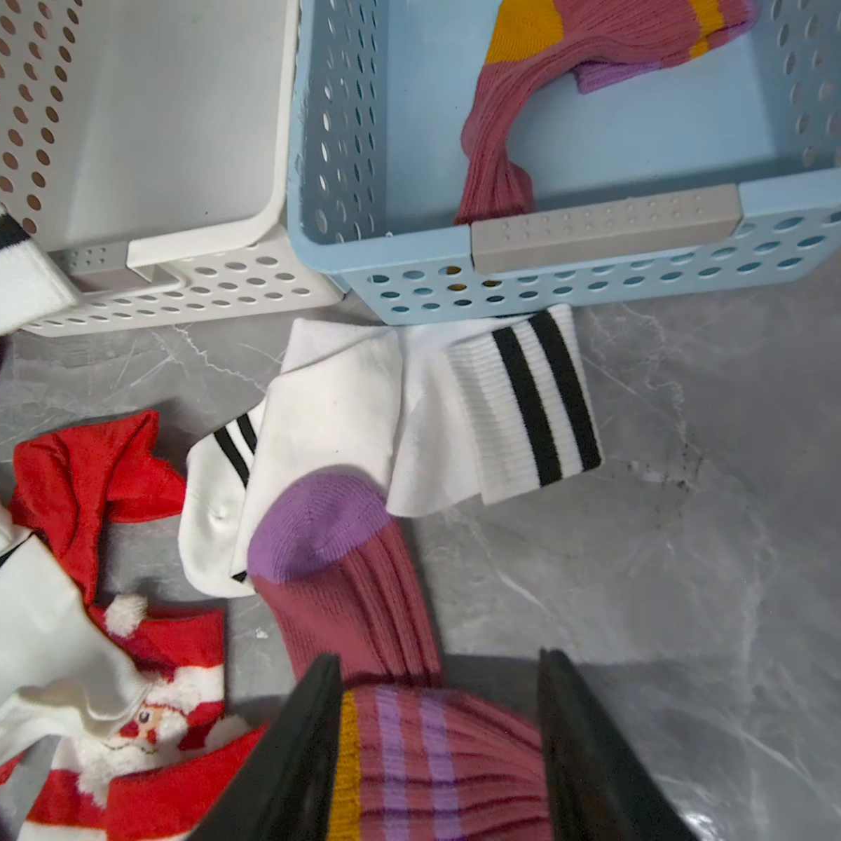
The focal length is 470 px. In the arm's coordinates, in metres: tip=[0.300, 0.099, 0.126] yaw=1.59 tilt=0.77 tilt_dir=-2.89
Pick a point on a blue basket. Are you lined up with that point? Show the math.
Blue basket: at (832, 118)
Going straight down, the gripper lands at: (489, 613)
Gap right in the picture ≈ 0.147 m
Gap up in the picture ≈ 0.181 m
Picture right, in the arm's axes = (cos(yaw), sin(yaw)) = (cos(1.59), sin(1.59)) = (-0.019, 1.000)
Picture up, in the arm's axes = (-sin(yaw), cos(yaw)) = (-1.000, -0.019)
Move = gap right × picture right + gap up × picture up = 0.147 × (-0.019, 1.000) + 0.181 × (-1.000, -0.019) = (-0.184, 0.144) m
Target = tip + move = (0.300, 0.099) + (-0.184, 0.144) = (0.116, 0.243) m
Length of the move = √((-0.184)² + 0.144²) = 0.234 m
Lined up (within 0.02 m)? 0.234 ≥ 0.02, so no
